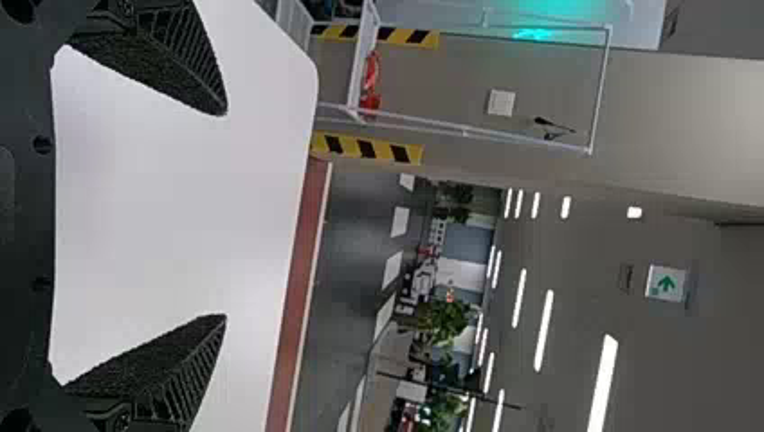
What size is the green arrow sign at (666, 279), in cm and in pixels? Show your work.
Actual span ≈ 22.9 cm
Opposite edges: (664, 299), (669, 266)
Span in the image = sqrt((669 - 664)^2 + (299 - 266)^2) = 33 px
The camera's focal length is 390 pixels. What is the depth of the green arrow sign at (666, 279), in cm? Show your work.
Distance = focal length * actual span / span in the image = 390 * 22.9 / 33 = 270.6 cm
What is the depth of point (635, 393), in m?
3.23
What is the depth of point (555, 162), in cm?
197.9
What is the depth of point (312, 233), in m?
2.99
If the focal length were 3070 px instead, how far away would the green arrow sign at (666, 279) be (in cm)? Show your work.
Distance = focal length * actual span / span in the image = 3070 * 22.9 / 33 = 2130.4 cm
